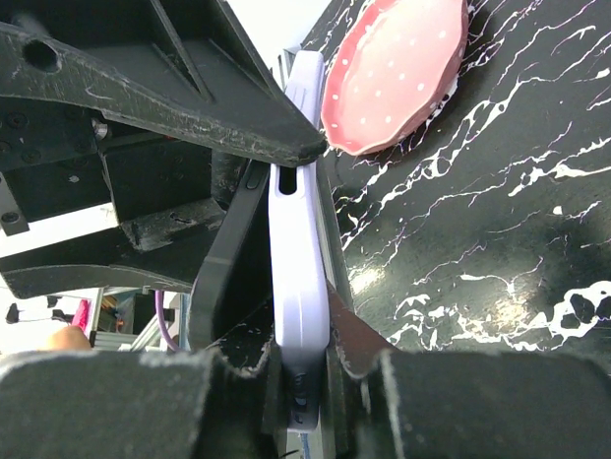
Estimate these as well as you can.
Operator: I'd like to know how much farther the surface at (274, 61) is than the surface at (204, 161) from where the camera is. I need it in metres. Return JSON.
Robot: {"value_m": 0.51}
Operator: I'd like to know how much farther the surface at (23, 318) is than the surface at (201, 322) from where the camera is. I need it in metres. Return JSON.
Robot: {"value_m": 2.48}
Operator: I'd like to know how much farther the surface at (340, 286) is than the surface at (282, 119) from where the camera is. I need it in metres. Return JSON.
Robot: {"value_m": 0.29}
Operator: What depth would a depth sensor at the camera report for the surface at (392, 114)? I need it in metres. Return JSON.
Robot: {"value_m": 0.38}
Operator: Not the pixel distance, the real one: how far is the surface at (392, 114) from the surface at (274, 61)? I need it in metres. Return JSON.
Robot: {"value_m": 0.40}
